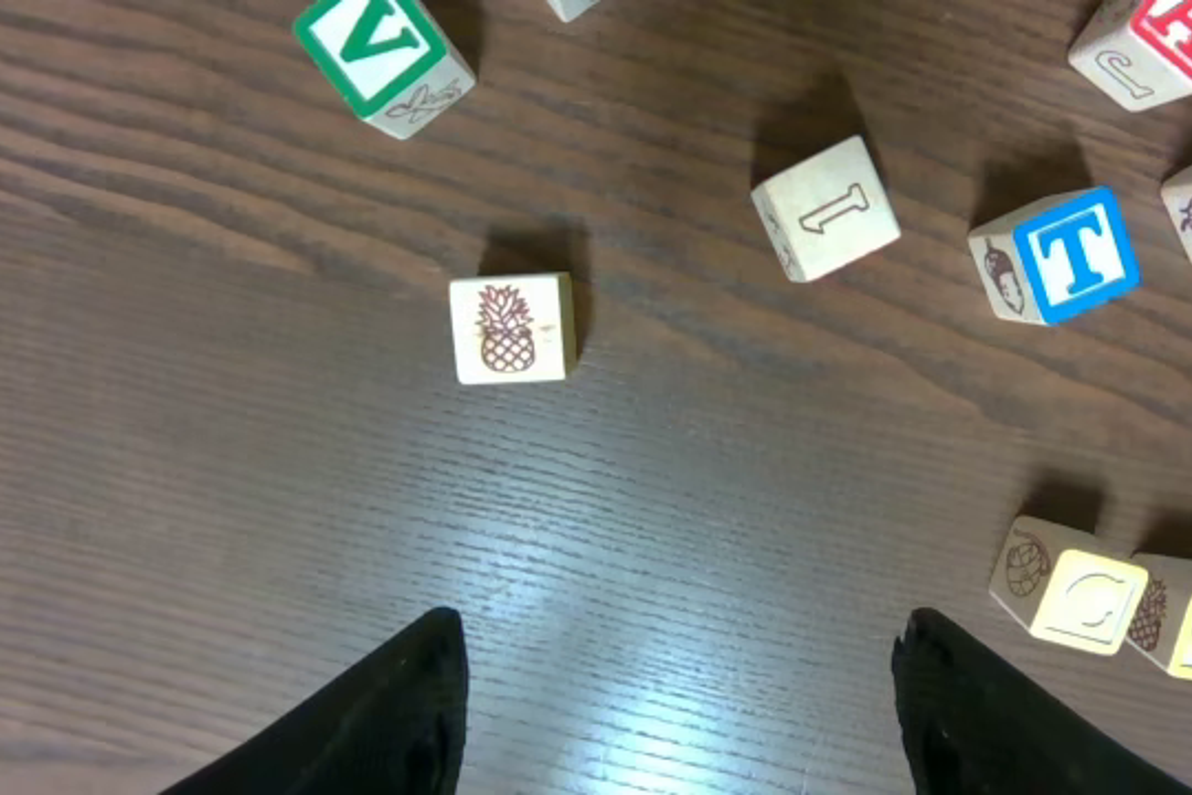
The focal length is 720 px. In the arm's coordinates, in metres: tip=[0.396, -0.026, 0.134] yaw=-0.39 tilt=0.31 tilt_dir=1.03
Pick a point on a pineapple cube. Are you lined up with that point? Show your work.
Pineapple cube: pixel (511, 330)
Going straight down, the gripper lands at: (651, 437)
Error right in the image ≈ -0.039 m
Error up in the image ≈ 0.037 m
Image right, in the arm's axes = (cos(yaw), sin(yaw)) = (cos(-0.39), sin(-0.39)) = (0.925, -0.380)
Image up, in the arm's axes = (-sin(yaw), cos(yaw)) = (0.380, 0.925)
Move = error right × image right + error up × image up = -0.039 × (0.925, -0.380) + 0.037 × (0.380, 0.925) = (-0.022, 0.049) m
New position = tip + move = (0.396, -0.026) + (-0.022, 0.049) = (0.374, 0.023) m
Distance to move = √((-0.022)² + 0.049²) = 0.054 m
Lined up (within 0.02 m)? 0.054 ≥ 0.02, so no
